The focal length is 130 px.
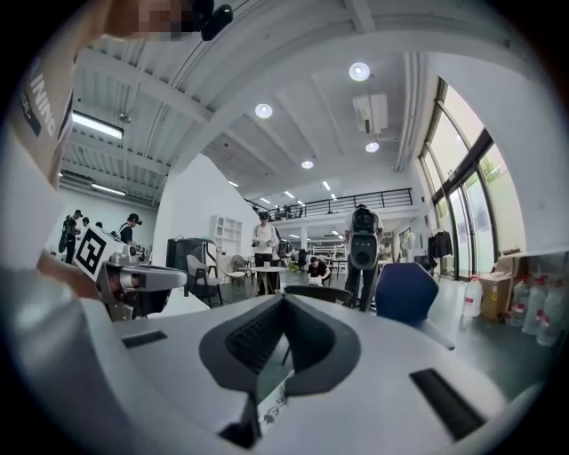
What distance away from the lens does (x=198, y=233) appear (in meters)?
3.060

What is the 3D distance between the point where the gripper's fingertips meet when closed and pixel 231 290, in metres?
3.119

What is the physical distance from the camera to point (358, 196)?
5.652 m

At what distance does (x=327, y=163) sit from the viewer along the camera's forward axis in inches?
262.11

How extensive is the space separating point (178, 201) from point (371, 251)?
3845mm

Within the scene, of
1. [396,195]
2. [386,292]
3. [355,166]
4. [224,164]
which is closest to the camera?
[386,292]

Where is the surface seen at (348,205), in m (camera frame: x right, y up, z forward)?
(2.937, 1.091, 5.900)

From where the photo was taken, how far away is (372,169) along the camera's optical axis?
5459 millimetres

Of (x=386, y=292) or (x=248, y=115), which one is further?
(x=248, y=115)

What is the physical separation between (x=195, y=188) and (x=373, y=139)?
22.419ft

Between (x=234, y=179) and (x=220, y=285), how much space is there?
7313 mm

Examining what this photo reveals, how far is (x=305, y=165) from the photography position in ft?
18.449

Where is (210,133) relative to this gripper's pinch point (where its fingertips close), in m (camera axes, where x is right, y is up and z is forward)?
(-0.992, 1.307, 1.298)

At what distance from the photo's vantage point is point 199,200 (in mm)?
3175

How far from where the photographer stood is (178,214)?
102.24 inches

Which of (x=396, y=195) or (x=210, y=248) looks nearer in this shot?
(x=210, y=248)

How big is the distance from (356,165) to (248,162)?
5.708 m

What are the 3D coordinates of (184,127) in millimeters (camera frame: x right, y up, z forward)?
(-1531, 1529, 1434)

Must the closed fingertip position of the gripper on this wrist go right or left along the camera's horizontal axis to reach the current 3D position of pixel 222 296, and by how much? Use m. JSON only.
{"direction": "left", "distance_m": 1.203}

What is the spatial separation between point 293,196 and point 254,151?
3.783 m

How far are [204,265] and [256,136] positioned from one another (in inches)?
228.26

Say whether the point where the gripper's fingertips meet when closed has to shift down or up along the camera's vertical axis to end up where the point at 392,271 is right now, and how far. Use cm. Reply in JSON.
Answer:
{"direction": "down", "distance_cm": 23.8}

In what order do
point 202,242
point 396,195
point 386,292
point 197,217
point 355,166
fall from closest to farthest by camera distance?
point 386,292 < point 202,242 < point 197,217 < point 396,195 < point 355,166

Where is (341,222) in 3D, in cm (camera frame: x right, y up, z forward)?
(254.3, 29.1, 586.8)

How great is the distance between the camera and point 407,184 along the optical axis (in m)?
4.485

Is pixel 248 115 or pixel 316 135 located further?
pixel 316 135

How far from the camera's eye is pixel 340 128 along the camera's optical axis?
4.483 m
